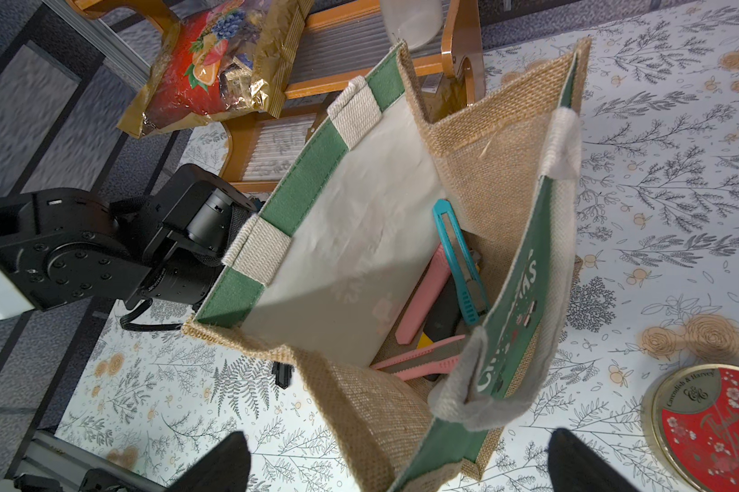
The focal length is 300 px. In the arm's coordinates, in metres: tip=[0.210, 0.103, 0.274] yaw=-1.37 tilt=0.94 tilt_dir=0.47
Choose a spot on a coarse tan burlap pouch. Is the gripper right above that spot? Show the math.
Coarse tan burlap pouch: at (487, 155)
Spot straight below the gripper: (424, 442)
Offset right in the image ≈ 0.041 m
Offset up in the image ≈ 0.176 m
Image right, in the arm's axes = (cos(yaw), sin(yaw)) = (cos(-1.37), sin(-1.37)) = (0.199, -0.980)
Image up, in the arm's axes = (-sin(yaw), cos(yaw)) = (0.980, 0.199)
Move = offset right × image right + offset up × image up = 0.041 × (0.199, -0.980) + 0.176 × (0.980, 0.199) = (0.181, -0.005) m
Target = tip + move = (0.210, 0.103) + (0.181, -0.005) = (0.391, 0.098) m
Distance to move = √(0.181² + (-0.005)²) = 0.181 m
Lined up (within 0.02 m)? 0.181 ≥ 0.02, so no
